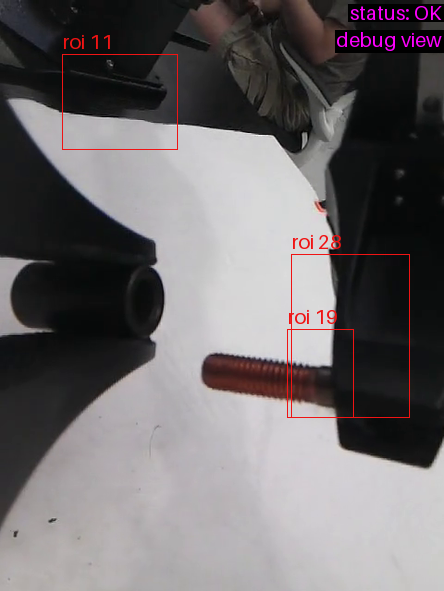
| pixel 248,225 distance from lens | 49.4 cm |
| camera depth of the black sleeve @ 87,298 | 11.2 cm |
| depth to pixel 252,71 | 130.8 cm |
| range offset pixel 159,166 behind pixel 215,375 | 33.5 cm |
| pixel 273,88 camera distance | 133.0 cm |
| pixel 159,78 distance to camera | 48.4 cm |
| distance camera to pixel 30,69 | 37.6 cm |
